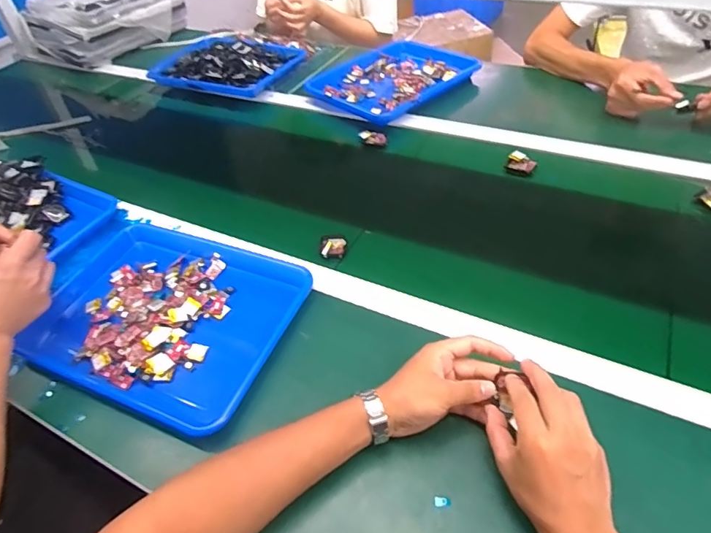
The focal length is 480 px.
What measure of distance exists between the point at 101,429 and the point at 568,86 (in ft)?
3.356

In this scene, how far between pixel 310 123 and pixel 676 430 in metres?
1.007

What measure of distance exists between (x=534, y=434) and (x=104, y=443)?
0.470m

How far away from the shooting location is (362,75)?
1022 mm

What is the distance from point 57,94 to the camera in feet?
4.126

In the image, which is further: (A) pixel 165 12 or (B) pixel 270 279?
(A) pixel 165 12

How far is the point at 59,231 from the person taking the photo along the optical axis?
74.3 cm

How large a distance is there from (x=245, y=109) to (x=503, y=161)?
0.661 m

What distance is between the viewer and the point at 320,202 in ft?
6.597

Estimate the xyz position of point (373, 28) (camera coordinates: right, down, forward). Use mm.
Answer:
(47, -620, 1224)

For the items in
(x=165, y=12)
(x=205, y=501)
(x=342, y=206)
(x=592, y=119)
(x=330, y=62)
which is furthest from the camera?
(x=342, y=206)

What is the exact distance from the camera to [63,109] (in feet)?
4.292

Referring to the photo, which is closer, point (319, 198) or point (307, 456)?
point (307, 456)

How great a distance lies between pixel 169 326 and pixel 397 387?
300 millimetres

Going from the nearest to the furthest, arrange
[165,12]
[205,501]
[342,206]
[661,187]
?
[205,501] < [661,187] < [165,12] < [342,206]

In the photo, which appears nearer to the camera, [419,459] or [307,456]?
[307,456]

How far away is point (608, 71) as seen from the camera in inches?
34.61

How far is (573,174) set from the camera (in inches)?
30.71

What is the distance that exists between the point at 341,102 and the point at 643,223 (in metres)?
0.742

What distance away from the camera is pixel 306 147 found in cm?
239.7

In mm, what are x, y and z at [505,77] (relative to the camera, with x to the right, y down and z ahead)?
(325, -413, 1032)

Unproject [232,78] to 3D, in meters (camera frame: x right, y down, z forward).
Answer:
(-0.271, -0.415, 1.029)

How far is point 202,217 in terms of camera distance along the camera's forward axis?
112.5 centimetres
